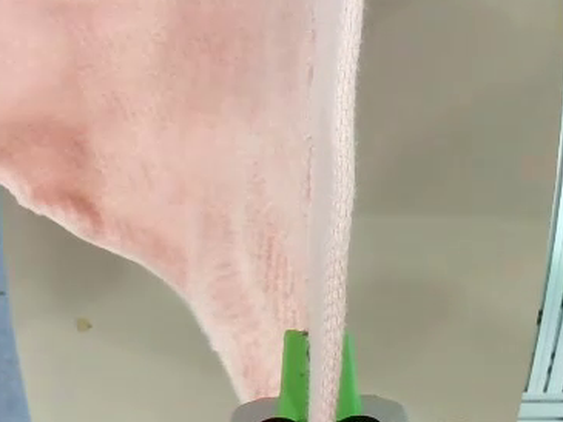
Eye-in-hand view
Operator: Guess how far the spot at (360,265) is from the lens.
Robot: Looks like 54.4 centimeters.
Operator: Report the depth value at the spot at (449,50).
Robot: Approximately 49.0 centimeters.
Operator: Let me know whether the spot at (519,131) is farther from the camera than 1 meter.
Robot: No
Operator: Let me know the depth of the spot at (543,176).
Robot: Close to 50.3 centimeters.
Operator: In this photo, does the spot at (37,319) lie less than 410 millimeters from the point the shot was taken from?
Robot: No
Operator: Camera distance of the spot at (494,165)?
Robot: Close to 50.7 centimeters.
